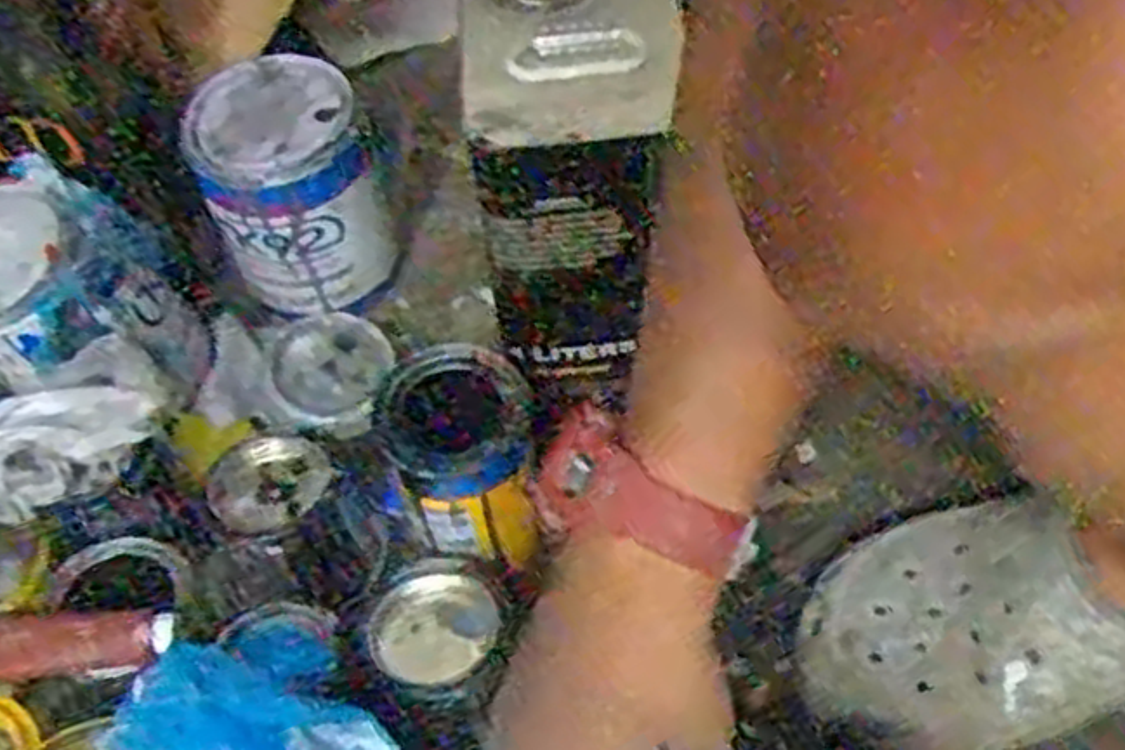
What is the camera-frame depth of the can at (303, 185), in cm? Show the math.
Opposite edges: (238, 62), (349, 310)
Actual span across the view ≈ 16.4 cm
Span in the image = sqrt((349 - 238)^2 + (310 - 62)^2) = 272 px
Focal length ≈ 1200 px
Distance = focal length * actual span / span in the image = 1200 * 16.4 / 272 = 72.4 cm
